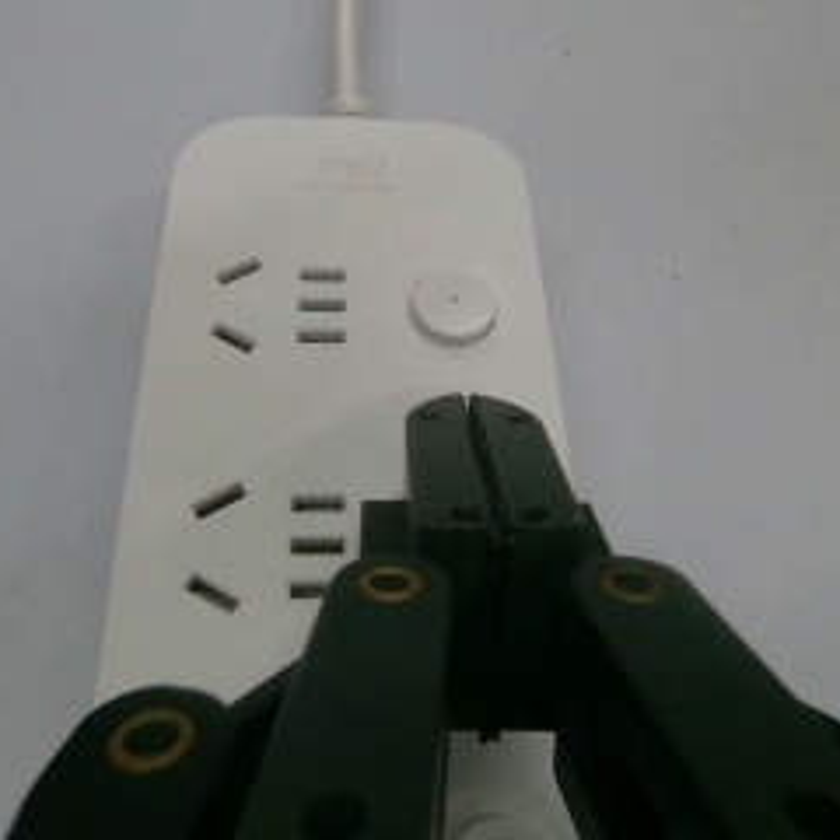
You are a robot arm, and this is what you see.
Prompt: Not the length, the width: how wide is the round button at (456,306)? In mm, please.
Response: About 14 mm

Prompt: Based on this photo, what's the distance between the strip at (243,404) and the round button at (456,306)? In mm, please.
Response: About 39 mm

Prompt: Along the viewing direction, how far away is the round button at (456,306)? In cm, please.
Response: About 12.7 cm

